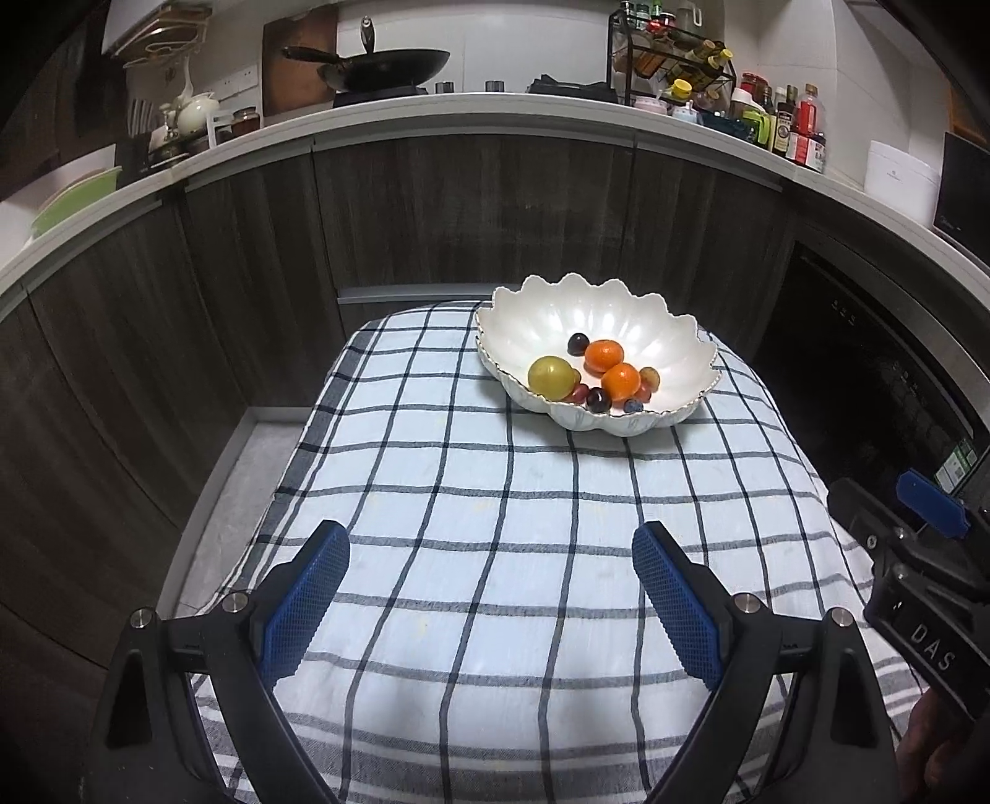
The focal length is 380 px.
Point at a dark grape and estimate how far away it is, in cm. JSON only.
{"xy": [579, 341], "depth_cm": 45.4}
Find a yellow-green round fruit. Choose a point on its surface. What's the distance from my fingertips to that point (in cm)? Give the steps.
Where the fingertips would meet: pixel (489, 520), depth ≈ 13.1 cm
Yellow-green round fruit: pixel (551, 375), depth ≈ 37.3 cm
Forward = object depth - fingertip depth = 37.3 - 13.1 = 24.2 cm
Right of the fingertips ≈ 6.1 cm
Down from the fingertips ≈ -8.0 cm
Straight-line distance = √(forward² + right² + down²) = √(24.2² + 6.1² + (-8.0)²) = 26.2 cm
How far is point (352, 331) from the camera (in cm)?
81.4
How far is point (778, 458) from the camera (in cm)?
33.8
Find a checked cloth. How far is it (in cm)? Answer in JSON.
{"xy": [489, 651], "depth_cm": 22.6}
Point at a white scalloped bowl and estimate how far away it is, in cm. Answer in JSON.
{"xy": [531, 322], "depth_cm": 48.8}
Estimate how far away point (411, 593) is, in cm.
25.7
